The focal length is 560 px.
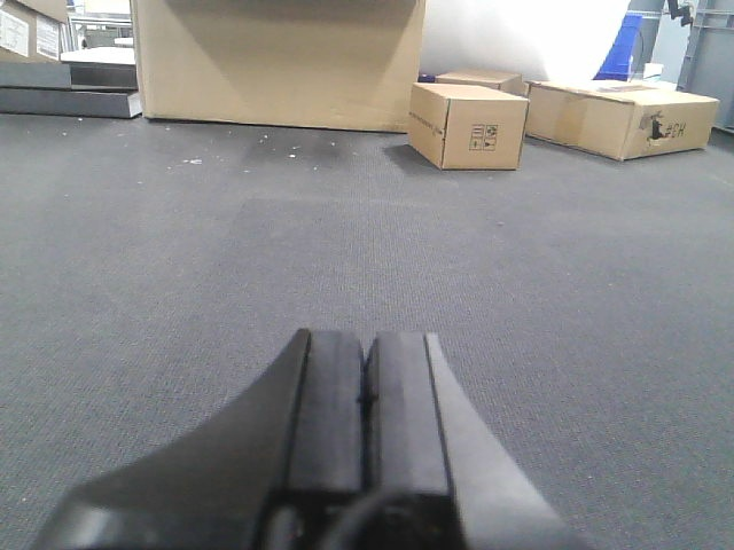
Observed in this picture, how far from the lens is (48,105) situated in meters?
0.93

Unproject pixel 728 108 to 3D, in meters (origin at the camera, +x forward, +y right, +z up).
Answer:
(1.095, 0.720, 0.272)

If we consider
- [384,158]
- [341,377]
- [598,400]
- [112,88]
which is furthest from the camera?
[112,88]

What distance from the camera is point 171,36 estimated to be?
0.88 metres

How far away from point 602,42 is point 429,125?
513mm

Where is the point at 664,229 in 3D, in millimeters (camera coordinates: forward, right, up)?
(596, 324, 21)

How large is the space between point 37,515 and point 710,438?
0.33 m

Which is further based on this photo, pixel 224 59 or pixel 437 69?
pixel 437 69

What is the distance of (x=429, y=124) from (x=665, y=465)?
58.0cm

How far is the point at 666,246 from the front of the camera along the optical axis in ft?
1.82

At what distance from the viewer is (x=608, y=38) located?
1082mm

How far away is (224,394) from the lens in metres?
0.31

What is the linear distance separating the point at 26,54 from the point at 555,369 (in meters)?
1.04

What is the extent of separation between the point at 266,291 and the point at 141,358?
10.9cm

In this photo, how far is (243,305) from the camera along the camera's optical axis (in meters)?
0.40

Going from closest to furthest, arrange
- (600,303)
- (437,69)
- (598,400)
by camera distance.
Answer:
1. (598,400)
2. (600,303)
3. (437,69)

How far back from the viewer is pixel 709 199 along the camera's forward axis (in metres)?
0.70

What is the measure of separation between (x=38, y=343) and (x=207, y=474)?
0.33 metres

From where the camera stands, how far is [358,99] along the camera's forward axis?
0.93m

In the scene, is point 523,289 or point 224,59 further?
point 224,59

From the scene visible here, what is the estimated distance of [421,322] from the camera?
15.59 inches

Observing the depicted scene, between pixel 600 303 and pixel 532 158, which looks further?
pixel 532 158

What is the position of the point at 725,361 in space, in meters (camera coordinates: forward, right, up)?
(0.373, 0.243, -0.073)
